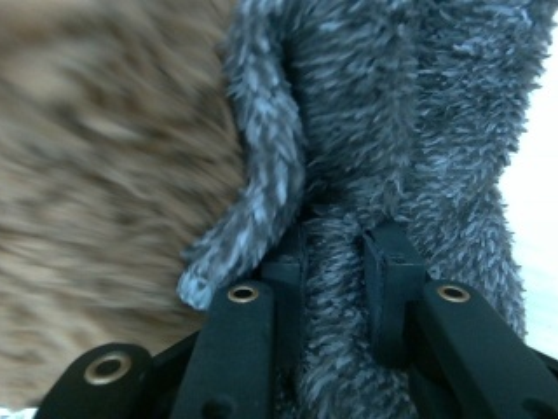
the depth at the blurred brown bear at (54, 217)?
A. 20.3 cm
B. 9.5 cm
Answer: B.
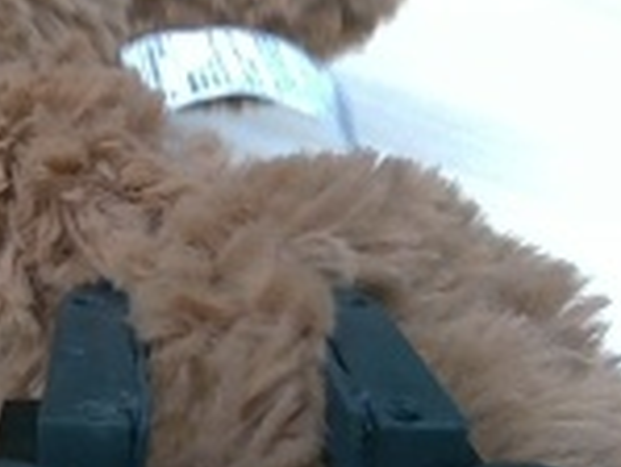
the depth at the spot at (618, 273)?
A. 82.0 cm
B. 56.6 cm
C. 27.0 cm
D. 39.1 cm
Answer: C.
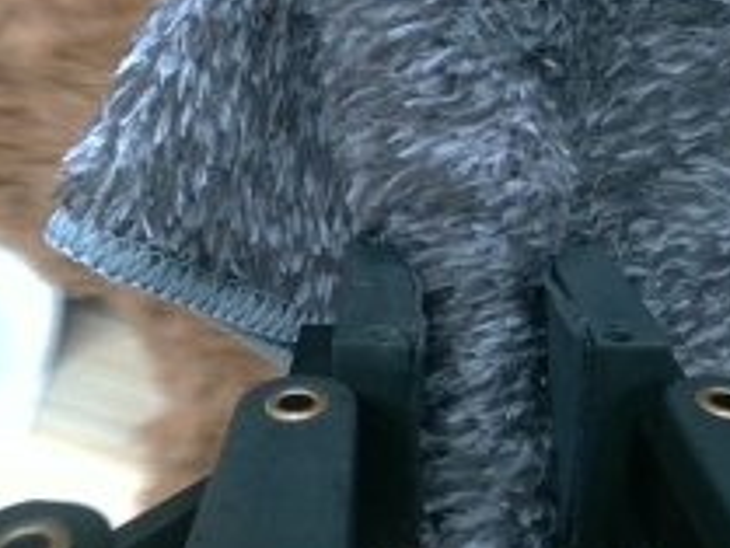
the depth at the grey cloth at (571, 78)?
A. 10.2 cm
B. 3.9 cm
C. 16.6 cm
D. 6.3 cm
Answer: A.
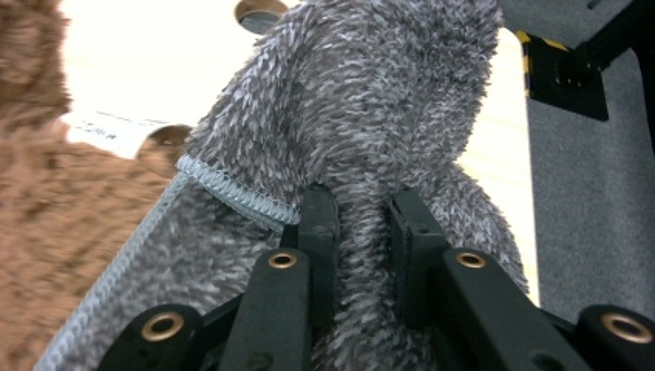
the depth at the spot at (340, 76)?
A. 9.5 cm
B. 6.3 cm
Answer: A.
